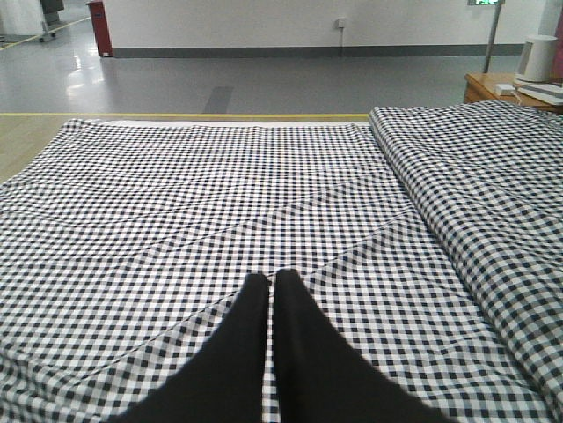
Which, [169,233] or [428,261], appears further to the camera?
[169,233]

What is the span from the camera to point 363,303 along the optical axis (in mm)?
735

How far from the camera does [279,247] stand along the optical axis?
874mm

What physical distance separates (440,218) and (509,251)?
0.551ft

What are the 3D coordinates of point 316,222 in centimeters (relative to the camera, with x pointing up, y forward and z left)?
(-6.2, 94.8, -9.6)

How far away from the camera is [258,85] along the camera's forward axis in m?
3.769

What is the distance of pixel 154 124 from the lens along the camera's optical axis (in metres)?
1.501

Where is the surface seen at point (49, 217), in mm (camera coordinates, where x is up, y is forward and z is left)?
(-52, 989, 504)

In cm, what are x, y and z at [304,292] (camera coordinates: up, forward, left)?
(-2.3, 10.2, -0.8)

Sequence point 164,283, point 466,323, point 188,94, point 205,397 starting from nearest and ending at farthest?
point 205,397
point 466,323
point 164,283
point 188,94

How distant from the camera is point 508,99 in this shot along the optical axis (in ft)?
5.477

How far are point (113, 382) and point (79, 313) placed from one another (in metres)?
0.174

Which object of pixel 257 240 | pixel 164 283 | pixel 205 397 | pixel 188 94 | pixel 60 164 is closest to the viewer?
pixel 205 397

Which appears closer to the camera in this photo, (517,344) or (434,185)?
(517,344)

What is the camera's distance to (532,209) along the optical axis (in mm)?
817

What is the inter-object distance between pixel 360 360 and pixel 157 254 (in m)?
0.824

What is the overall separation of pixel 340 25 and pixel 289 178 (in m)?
3.804

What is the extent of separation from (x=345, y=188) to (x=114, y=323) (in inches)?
24.19

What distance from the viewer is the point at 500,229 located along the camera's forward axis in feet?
2.549

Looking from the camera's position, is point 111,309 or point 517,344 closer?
point 517,344

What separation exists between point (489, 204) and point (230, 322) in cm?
88.0

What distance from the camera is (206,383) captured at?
0.067 meters

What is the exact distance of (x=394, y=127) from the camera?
1.252 metres
